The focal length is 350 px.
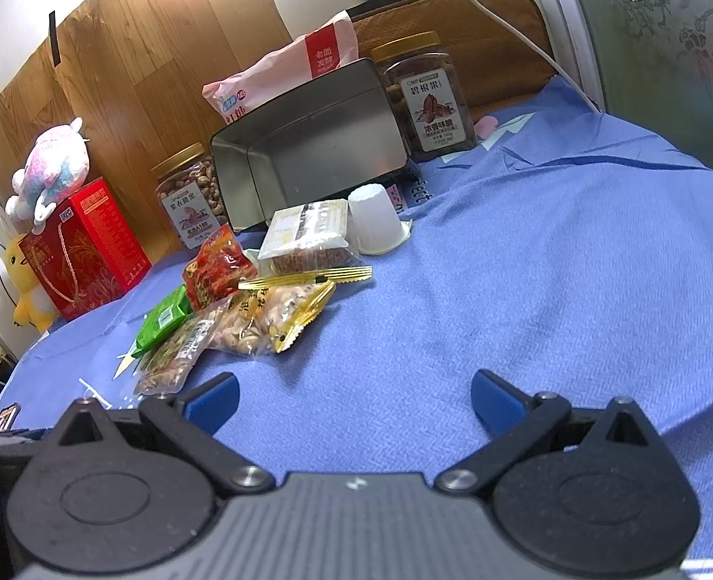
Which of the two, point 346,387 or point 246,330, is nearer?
point 346,387

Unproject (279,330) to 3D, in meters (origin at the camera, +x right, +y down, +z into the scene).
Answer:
(-0.043, 0.023, 0.194)

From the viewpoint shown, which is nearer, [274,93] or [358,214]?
[358,214]

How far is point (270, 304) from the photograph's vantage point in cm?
21.2

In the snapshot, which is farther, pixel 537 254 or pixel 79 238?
pixel 79 238

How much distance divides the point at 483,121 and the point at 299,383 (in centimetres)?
43.6

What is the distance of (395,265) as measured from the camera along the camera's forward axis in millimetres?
228

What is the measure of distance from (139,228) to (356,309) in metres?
0.534

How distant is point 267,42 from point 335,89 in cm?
19.4

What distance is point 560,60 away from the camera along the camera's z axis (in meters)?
0.402

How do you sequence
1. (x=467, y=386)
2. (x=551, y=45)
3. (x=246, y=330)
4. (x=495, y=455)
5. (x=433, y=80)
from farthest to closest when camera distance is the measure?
(x=551, y=45) > (x=433, y=80) > (x=246, y=330) > (x=467, y=386) > (x=495, y=455)

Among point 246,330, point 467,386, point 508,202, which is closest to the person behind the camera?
point 467,386

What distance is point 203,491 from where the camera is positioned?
48 mm

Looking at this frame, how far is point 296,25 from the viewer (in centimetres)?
40.0

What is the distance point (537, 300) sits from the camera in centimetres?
15.6

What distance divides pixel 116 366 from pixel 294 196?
10.86 inches

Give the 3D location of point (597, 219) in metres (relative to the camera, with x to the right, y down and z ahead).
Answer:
(0.154, -0.045, 0.184)

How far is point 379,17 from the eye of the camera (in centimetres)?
38.2

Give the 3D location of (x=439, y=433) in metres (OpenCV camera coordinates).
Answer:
(0.032, 0.055, 0.126)

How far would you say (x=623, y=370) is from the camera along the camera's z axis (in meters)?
0.107

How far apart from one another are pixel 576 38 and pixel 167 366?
0.635 m

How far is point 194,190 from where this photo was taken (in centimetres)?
43.1

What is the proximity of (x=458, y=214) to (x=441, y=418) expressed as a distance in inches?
6.48
